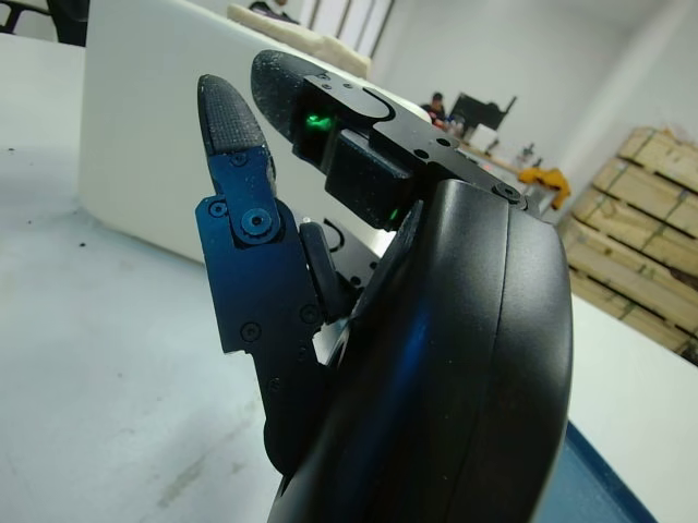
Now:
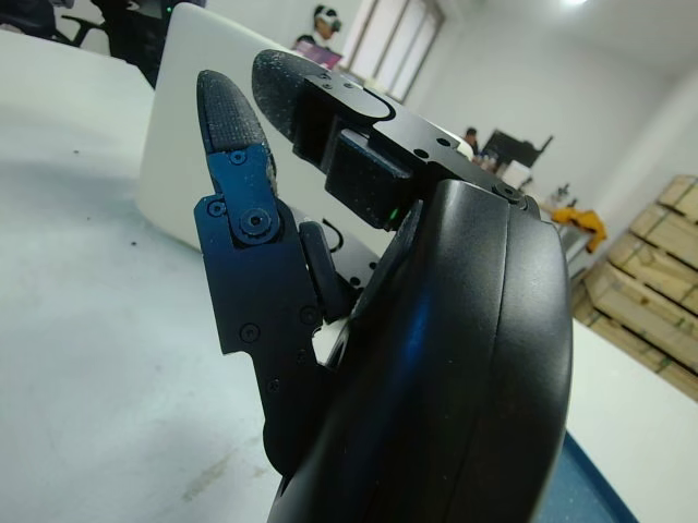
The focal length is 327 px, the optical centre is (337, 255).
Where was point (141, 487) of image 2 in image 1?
[113, 500]
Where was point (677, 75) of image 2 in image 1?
[633, 27]
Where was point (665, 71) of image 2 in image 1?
[622, 23]
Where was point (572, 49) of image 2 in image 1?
[530, 5]
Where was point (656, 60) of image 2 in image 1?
[612, 13]
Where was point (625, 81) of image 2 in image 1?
[583, 36]
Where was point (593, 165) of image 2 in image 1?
[556, 123]
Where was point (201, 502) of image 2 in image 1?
[178, 507]
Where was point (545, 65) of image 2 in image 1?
[506, 24]
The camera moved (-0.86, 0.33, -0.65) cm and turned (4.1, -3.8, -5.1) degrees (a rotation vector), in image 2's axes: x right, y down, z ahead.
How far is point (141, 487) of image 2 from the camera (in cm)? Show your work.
Same point in image 1: (113, 500)
Lens distortion: small
With the camera's turn undone = (113, 500) rotated by (-4.1, 3.8, 5.1) degrees = (111, 505)
Parallax in x = 111 − 141 = -30 px
Pixels from centre = 111 − 337 = -226 px
Depth = (focal length × move right − pixels from centre × move ahead) / parallax = (327 × (-0.86) − (-226) × (-0.65)) / (-30) = (-281.22 − 146.9) / (-30) = -428.12 / (-30) = 14.3 cm
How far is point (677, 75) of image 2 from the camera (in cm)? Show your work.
Same point in image 1: (633, 27)
Lens distortion: too large to triangulate
Depth ≈ 235.8 cm
